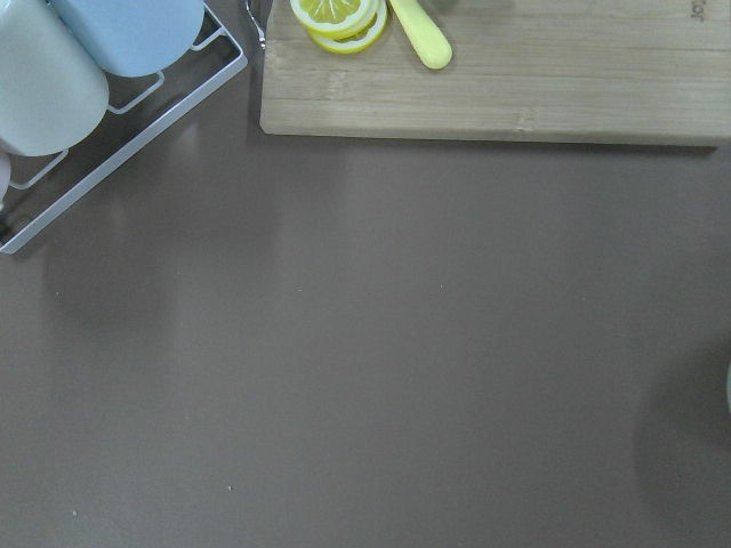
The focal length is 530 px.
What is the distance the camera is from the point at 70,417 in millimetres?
375

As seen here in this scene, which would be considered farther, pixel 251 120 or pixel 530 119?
pixel 251 120

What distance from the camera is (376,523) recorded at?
359 millimetres

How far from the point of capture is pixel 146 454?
0.37 meters

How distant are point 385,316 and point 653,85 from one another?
247 mm

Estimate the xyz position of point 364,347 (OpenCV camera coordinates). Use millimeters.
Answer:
(-1, 49, 372)

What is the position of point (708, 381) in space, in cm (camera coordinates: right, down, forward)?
(23.3, 7.1, 36.1)

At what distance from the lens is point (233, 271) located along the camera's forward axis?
0.38 metres

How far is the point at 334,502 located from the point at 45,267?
26.8cm

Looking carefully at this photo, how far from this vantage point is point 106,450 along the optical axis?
1.218 feet

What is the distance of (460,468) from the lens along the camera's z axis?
36.1 centimetres

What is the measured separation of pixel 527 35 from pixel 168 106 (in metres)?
0.27

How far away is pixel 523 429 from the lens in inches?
14.26

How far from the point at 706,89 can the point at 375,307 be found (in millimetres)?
276

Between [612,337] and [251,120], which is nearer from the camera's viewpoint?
[612,337]

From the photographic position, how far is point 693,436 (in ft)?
1.17

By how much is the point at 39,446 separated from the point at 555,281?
38.1cm

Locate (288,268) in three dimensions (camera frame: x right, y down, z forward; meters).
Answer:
(-0.056, -0.006, 0.380)

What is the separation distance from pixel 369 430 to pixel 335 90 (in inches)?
9.44

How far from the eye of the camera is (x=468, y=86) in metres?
0.37
